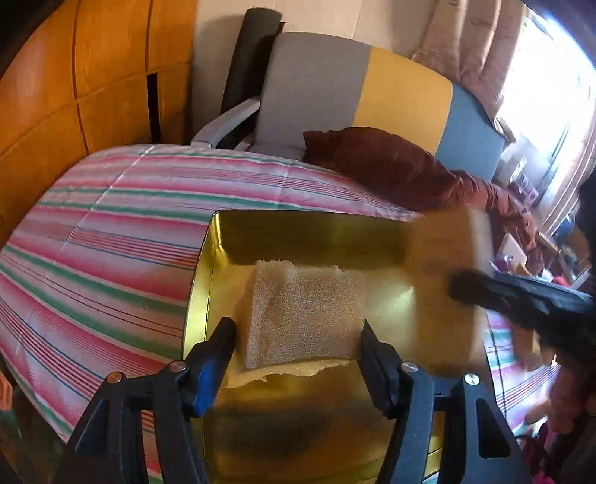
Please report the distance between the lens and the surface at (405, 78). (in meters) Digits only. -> 0.593
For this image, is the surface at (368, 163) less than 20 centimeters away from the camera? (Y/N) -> N.
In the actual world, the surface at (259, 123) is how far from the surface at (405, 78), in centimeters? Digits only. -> 62.8
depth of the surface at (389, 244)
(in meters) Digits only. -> 0.291
